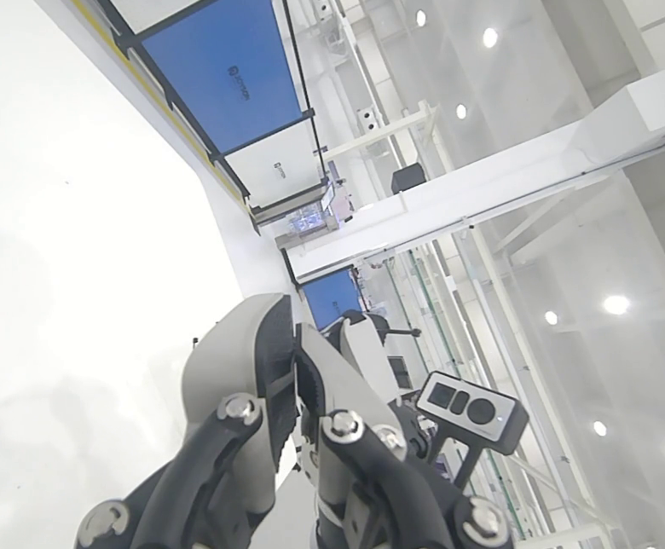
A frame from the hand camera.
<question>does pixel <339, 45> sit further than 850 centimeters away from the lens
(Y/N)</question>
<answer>N</answer>
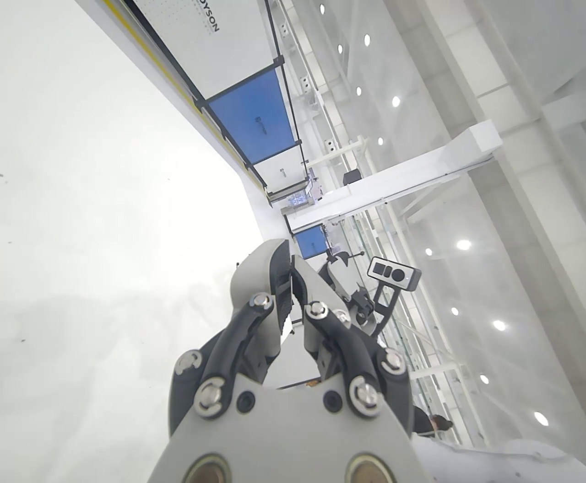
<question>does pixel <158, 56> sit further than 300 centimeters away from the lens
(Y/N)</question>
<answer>N</answer>
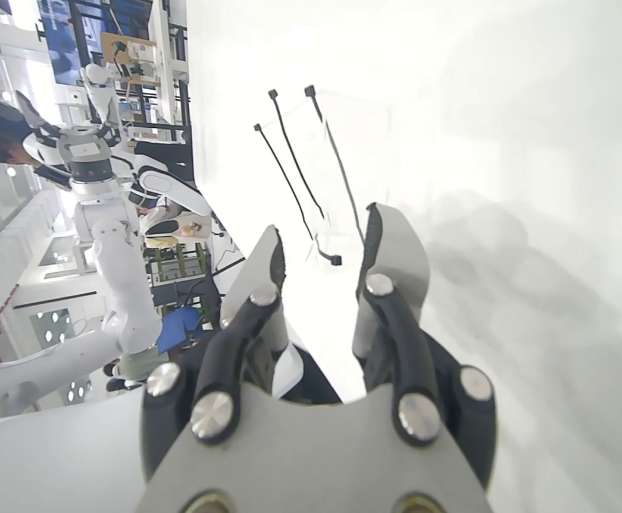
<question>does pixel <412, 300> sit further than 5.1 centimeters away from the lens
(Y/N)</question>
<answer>Y</answer>
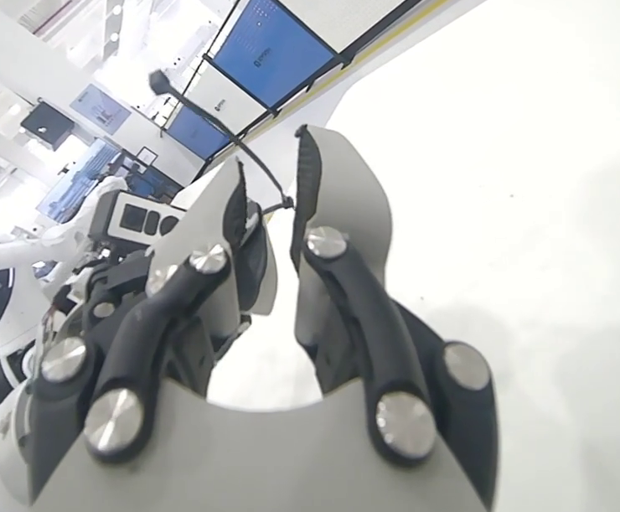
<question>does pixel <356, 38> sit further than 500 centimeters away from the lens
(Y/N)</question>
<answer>N</answer>
